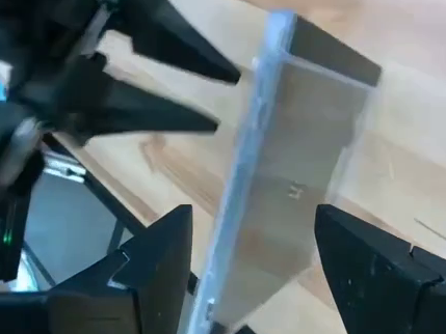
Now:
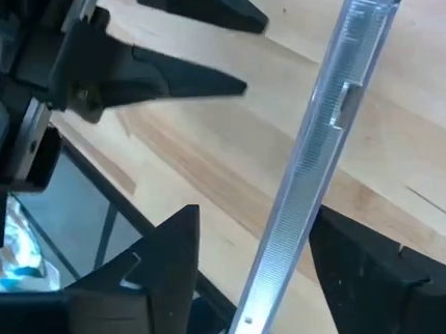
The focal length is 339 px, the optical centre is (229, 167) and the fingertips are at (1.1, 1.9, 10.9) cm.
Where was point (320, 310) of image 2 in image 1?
[334, 328]
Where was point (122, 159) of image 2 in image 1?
[146, 194]
